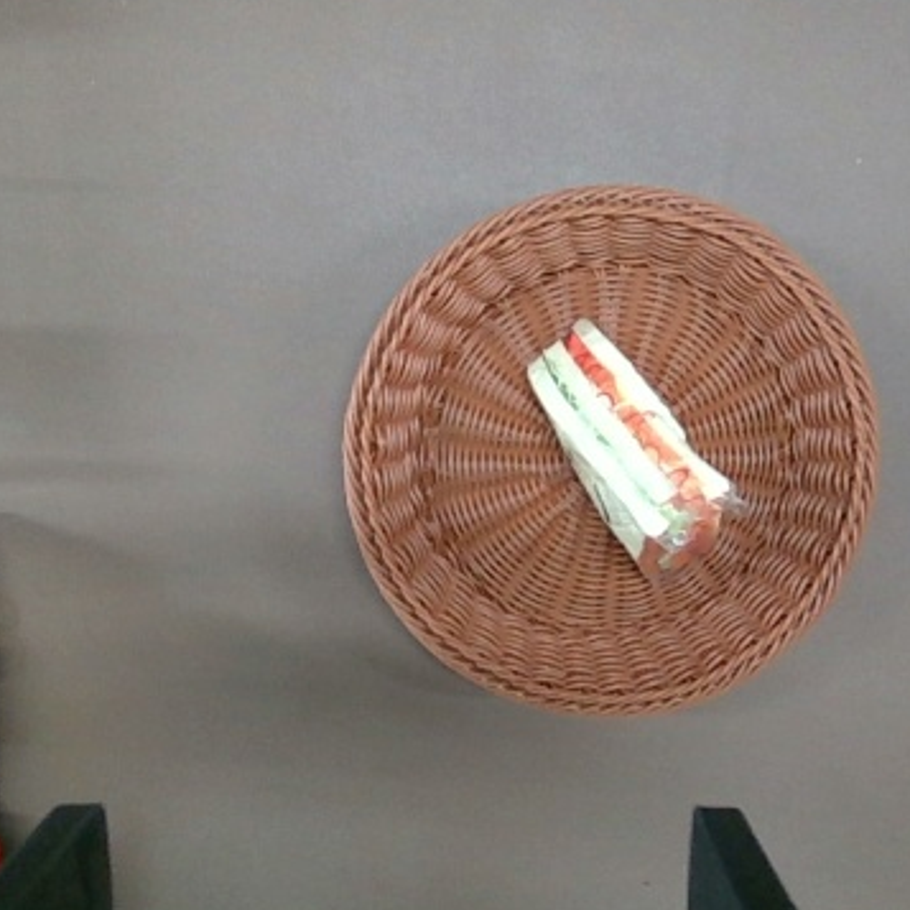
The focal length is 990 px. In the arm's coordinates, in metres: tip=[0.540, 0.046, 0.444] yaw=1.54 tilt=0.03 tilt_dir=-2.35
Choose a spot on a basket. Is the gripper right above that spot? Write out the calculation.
Basket: pixel (488, 549)
Where the gripper would land: (472, 487)
Offset right in the image ≈ 0.009 m
Offset up in the image ≈ -0.037 m
Image right, in the arm's axes = (cos(yaw), sin(yaw)) = (cos(1.54), sin(1.54)) = (0.031, 1.000)
Image up, in the arm's axes = (-sin(yaw), cos(yaw)) = (-1.000, 0.031)
Move = offset right · image right + offset up · image up = 0.009 · (0.031, 1.000) + (-0.037) · (-1.000, 0.031) = (0.037, 0.008) m
New position = tip + move = (0.540, 0.046) + (0.037, 0.008) = (0.577, 0.054) m
Length of the move = √(0.037² + 0.008²) = 0.038 m
Lined up (within 0.02 m)? 0.038 ≥ 0.02, so no
